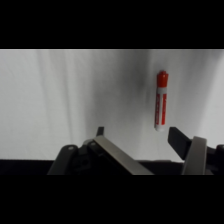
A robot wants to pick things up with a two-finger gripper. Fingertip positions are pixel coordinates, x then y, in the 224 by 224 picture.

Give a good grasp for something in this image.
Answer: [[150, 103], [170, 102]]

